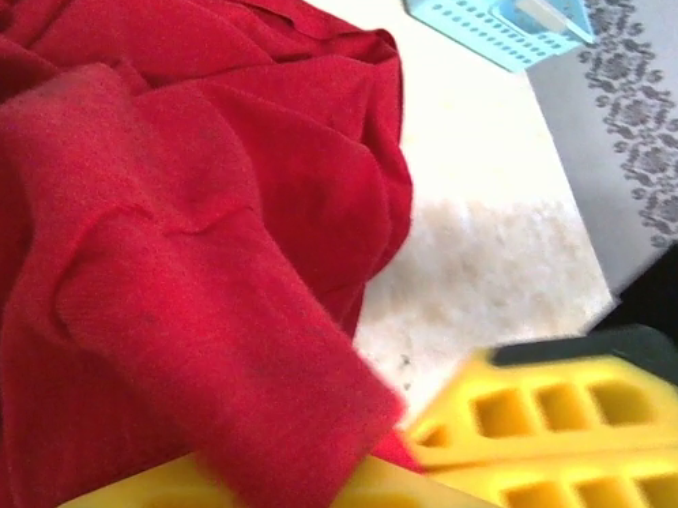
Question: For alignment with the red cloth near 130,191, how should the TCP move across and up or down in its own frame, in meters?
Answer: Go 0.026 meters to the left and 0.043 meters up.

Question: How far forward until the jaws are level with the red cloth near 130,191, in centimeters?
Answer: About 1.9 centimeters along the axis.

